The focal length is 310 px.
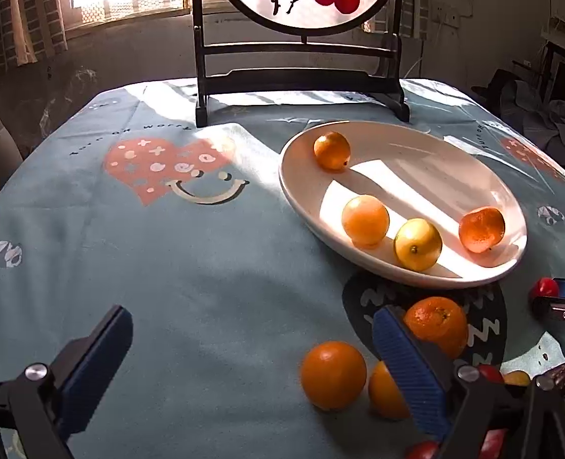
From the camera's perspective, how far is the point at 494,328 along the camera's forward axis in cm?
19.4

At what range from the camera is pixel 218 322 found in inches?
7.55

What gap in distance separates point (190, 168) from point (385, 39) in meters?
0.447

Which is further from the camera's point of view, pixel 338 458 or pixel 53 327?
pixel 53 327

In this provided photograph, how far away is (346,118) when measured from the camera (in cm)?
45.2

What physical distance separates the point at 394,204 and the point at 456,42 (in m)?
1.278

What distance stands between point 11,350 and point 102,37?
1104mm

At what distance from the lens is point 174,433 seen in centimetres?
13.5

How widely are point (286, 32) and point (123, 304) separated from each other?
1.527ft

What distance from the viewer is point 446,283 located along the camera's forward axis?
0.605ft

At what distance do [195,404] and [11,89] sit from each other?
1.369 m

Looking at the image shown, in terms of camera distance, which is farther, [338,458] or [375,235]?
[375,235]

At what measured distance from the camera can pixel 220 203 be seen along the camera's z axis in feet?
0.931

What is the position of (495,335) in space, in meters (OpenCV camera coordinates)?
(0.167, 0.082, 0.190)

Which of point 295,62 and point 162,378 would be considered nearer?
point 162,378

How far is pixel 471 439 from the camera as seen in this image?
4.6 centimetres

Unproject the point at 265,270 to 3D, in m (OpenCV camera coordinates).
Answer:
(-0.012, 0.030, 0.227)

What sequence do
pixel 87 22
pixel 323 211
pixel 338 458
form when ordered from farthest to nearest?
pixel 87 22 → pixel 323 211 → pixel 338 458

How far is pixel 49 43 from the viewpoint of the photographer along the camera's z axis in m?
0.690

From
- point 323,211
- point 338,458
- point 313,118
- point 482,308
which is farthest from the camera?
point 313,118

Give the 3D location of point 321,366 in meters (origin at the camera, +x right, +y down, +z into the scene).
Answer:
(0.021, 0.070, 0.147)

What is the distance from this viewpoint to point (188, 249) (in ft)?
0.777

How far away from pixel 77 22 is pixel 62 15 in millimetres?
82
